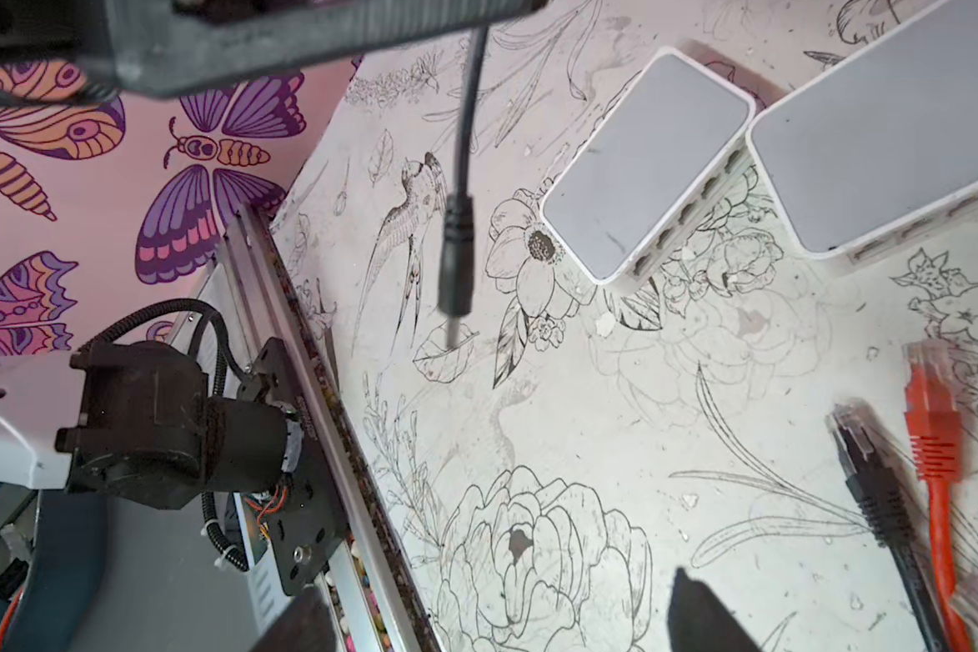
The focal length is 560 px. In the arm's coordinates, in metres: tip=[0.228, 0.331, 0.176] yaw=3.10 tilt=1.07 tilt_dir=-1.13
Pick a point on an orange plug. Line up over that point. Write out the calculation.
Orange plug: at (933, 415)
Where the gripper would land: (781, 587)
Offset right in the picture ≈ 0.061 m
Offset up in the picture ≈ 0.048 m
Picture right, in the arm's axes = (cos(yaw), sin(yaw)) = (cos(3.10), sin(3.10)) = (-0.999, 0.042)
Picture up, in the arm's axes = (-sin(yaw), cos(yaw)) = (-0.042, -0.999)
Move = offset right * picture right + offset up * picture up = 0.061 * (-0.999, 0.042) + 0.048 * (-0.042, -0.999) = (-0.063, -0.045) m
Target = tip + move = (0.228, 0.331) + (-0.063, -0.045) = (0.165, 0.286) m
Distance to move = sqrt((-0.063)^2 + (-0.045)^2) = 0.077 m
Lined up already (within 0.02 m)? 0.077 >= 0.02, so no
